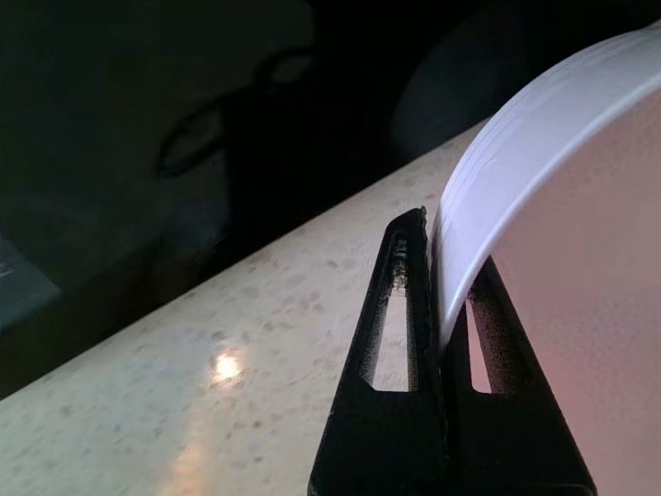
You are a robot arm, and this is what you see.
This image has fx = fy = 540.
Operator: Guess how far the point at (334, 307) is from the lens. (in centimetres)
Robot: 15.8
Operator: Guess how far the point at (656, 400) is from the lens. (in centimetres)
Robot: 14.9
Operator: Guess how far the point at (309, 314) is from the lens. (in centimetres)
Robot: 15.9
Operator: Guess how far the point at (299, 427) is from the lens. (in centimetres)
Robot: 18.0
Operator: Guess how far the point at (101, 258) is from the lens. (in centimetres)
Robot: 14.8
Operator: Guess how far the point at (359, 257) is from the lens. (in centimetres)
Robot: 15.0
